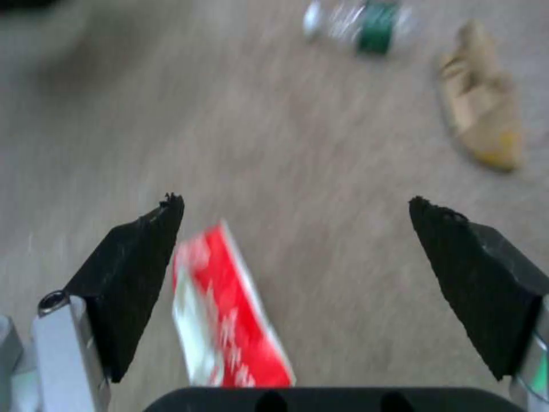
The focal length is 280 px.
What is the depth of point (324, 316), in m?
0.32
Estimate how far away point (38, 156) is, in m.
0.42
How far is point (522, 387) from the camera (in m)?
0.07
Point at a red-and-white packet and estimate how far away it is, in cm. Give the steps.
Position in the image: (228, 321)
Endpoints: (179, 338), (260, 301)
Size in the image = √((260 − 179)² + (338 − 301)²) = 89 px
Real size ≈ 9.1 cm
Distance from the camera = focal length × real size / size in the image = 280 × 9.1 / 89 = 28.6 cm
